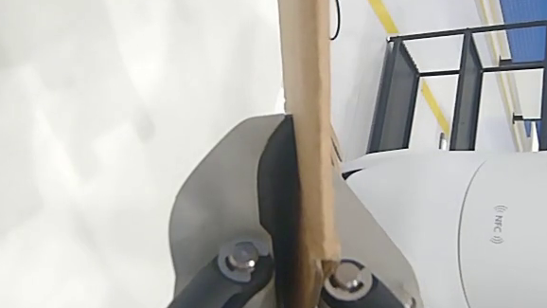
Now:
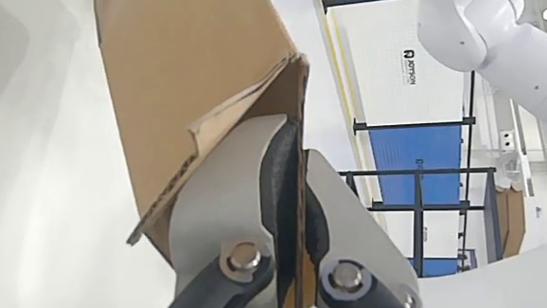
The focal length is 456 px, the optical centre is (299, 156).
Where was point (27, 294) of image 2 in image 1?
[61, 192]
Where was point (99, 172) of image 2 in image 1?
[126, 59]
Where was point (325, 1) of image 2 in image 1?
out of view
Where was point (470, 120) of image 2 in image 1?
out of view
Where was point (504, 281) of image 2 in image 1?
out of view
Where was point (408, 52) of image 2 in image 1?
out of view
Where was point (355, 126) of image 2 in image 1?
out of view
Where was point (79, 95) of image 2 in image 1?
out of view
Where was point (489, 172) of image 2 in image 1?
out of view
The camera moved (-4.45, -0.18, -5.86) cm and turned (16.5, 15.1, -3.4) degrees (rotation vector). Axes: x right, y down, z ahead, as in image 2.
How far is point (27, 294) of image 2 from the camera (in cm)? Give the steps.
In image 1: (61, 192)
Lens distortion: too large to triangulate
Depth by eye ≈ 25.9 cm
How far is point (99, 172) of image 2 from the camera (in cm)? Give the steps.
In image 1: (126, 59)
Lens distortion: small
Without the rotation = (126, 59) rotated by (-16.5, -15.1, 3.4) degrees = (-21, 173)
Disparity in x = -21 - 99 = -120 px
Pixels from centre = -21 - 299 = -320 px
Depth = (focal length × move right - pixels from centre × move ahead) / disparity = (456 × (-4.45) - (-320) × (-5.86)) / (-120) = (-2029.2 - 1875.2) / (-120) = -3904.4 / (-120) = 32.5 cm
